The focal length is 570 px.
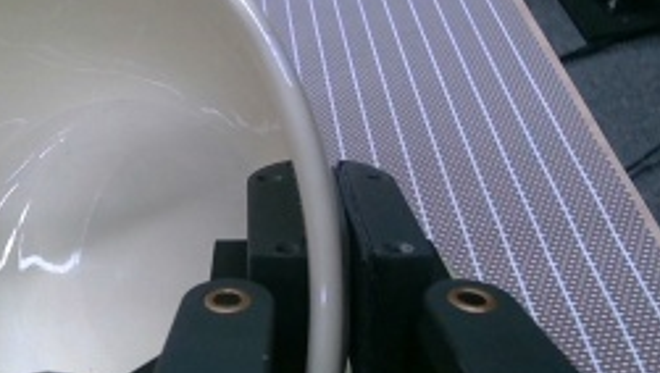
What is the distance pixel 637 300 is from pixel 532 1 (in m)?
1.334

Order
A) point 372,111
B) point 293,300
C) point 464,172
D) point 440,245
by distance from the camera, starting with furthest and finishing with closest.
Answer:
point 372,111 > point 464,172 > point 440,245 > point 293,300

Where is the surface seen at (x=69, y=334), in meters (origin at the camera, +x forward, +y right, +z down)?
(0.155, -0.073, 0.042)

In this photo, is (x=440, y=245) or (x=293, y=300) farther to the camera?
(x=440, y=245)

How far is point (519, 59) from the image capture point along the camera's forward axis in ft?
0.911

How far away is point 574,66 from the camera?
1249mm

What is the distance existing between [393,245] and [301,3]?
0.860 feet

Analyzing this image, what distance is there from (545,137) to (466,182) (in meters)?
0.041

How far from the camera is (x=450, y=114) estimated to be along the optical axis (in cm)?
25.8

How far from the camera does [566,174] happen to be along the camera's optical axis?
0.236 metres

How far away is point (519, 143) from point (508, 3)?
0.316ft

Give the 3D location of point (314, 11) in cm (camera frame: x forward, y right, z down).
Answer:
(30.8, -0.9, -9.5)

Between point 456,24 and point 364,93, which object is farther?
point 456,24

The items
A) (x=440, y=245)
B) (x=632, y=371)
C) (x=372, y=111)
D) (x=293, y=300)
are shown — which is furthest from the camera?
(x=372, y=111)

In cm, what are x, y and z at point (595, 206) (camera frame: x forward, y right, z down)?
(22.7, 9.9, 0.7)

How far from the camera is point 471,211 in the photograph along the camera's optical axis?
0.227m

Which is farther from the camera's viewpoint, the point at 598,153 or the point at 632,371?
the point at 598,153

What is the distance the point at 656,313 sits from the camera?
0.200 m

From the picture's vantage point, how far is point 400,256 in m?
0.074

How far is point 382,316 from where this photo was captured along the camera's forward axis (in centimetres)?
7.5

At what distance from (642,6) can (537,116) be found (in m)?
1.272

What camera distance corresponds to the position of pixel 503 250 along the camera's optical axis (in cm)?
21.6

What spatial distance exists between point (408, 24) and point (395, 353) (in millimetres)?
247
